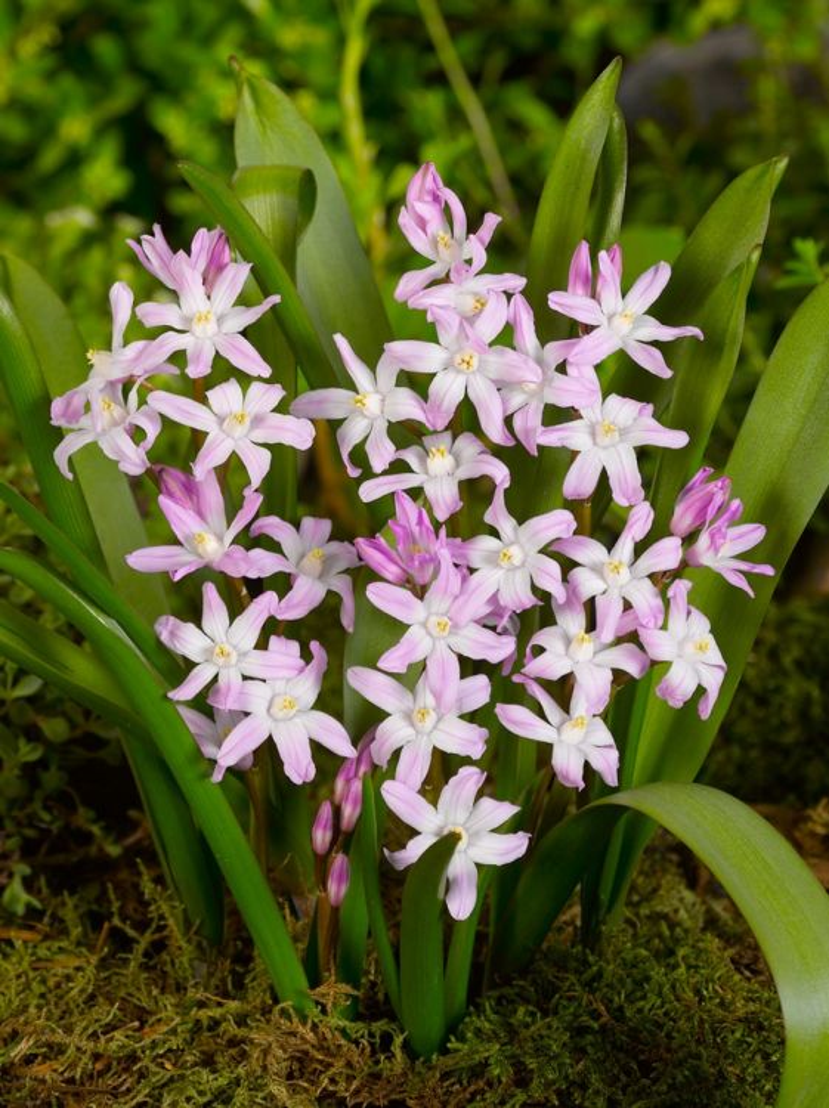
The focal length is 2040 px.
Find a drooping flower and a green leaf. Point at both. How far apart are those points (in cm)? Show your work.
Drooping flower: pixel (237, 426), depth: about 41.6 cm
Green leaf: pixel (327, 229), depth: about 47.7 cm
Gap in the image plane: about 5.2 cm
Depth gap = 47.7 - 41.6 = 6.1 cm
Total distance = sqrt(gap in the image plane^2 + depth gap^2) = sqrt(5.2^2 + 6.1^2) = 8.0 cm
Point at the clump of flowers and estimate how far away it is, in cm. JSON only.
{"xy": [430, 544], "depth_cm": 41.2}
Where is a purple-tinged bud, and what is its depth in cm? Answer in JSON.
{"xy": [699, 503], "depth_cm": 42.7}
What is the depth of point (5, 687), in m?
0.570
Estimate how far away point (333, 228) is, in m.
0.478
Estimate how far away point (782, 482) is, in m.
0.470
